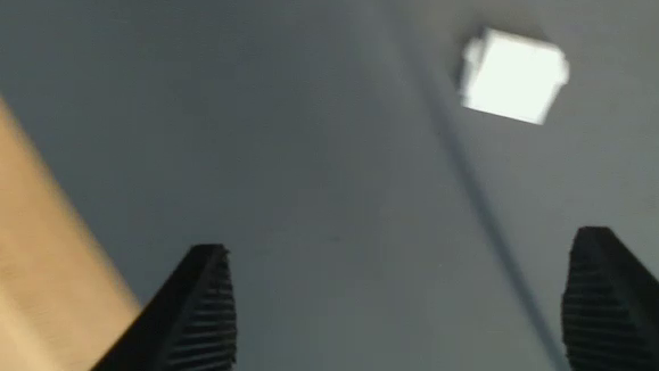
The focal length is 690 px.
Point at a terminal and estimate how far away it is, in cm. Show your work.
Pixel: (512, 76)
Edges: (460, 63), (561, 87)
Span in the image = sqrt((561 - 460)^2 + (87 - 63)^2) = 104 px
True span: about 3.5 cm
Distance from the camera = focal length * true span / span in the image = 690 * 3.5 / 104 = 23.2 cm
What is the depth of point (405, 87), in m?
0.231
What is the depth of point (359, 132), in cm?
23.7
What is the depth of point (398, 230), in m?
0.250
